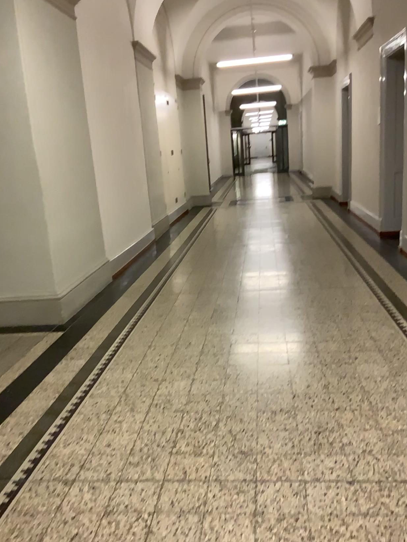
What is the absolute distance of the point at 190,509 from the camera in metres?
2.07

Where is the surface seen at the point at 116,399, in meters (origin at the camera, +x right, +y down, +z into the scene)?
(-0.51, 0.75, 3.07)

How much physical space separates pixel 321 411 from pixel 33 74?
3555 millimetres

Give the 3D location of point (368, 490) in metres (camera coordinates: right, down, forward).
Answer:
(0.66, 0.88, 2.11)

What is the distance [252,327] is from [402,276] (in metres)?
1.74

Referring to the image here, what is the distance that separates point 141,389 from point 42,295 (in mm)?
1825

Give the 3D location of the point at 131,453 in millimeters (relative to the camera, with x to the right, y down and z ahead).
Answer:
(-342, 869, 2500)

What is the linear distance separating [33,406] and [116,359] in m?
0.74

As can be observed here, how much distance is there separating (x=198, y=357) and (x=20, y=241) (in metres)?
1.95

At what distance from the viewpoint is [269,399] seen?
295cm

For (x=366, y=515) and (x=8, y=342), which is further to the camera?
(x=8, y=342)

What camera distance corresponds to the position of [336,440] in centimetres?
249

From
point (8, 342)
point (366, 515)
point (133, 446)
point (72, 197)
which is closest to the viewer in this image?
point (366, 515)

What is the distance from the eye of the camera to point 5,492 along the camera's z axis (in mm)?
2261

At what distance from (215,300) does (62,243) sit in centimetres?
149

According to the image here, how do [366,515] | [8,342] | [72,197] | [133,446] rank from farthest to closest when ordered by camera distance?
1. [72,197]
2. [8,342]
3. [133,446]
4. [366,515]

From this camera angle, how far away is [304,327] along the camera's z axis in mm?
4059

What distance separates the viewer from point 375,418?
265cm

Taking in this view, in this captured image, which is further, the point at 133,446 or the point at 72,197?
the point at 72,197

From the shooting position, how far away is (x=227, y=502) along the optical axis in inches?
82.7

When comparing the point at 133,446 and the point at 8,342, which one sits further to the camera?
the point at 8,342

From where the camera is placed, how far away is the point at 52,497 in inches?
87.1

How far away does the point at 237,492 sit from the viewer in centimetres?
216
